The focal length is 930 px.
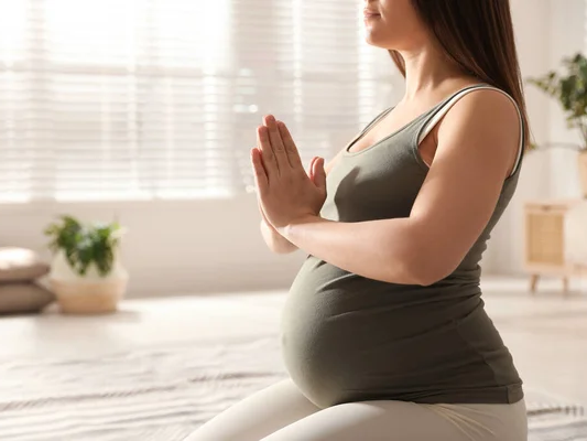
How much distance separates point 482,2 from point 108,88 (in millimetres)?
4315

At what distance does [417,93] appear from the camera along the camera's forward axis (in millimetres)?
1254

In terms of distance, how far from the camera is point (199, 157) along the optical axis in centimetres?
544

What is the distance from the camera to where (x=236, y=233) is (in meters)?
5.57

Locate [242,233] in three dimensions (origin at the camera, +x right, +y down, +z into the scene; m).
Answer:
(-0.30, 0.08, 5.59)

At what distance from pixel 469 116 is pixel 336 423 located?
38cm

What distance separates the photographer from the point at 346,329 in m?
1.14

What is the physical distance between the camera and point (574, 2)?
19.0 feet

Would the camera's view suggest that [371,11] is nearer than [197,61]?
Yes

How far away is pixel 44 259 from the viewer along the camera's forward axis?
504cm

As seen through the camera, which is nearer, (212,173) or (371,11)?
(371,11)

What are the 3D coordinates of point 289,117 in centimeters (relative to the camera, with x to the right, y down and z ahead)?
(-3, -62, 564)

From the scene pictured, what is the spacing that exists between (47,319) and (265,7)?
7.66 feet

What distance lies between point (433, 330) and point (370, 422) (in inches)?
5.6

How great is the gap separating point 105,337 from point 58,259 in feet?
2.84

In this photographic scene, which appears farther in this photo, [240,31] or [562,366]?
[240,31]

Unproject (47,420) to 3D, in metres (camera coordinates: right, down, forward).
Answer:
(-0.65, 0.53, 2.45)

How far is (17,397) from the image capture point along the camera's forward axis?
8.86 ft

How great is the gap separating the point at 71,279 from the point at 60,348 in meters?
0.94

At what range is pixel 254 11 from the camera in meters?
5.51

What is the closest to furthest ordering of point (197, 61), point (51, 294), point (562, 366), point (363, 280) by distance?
point (363, 280) → point (562, 366) → point (51, 294) → point (197, 61)

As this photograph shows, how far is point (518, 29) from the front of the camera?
6.11m

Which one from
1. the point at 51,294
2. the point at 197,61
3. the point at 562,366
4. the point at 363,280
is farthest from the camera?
the point at 197,61
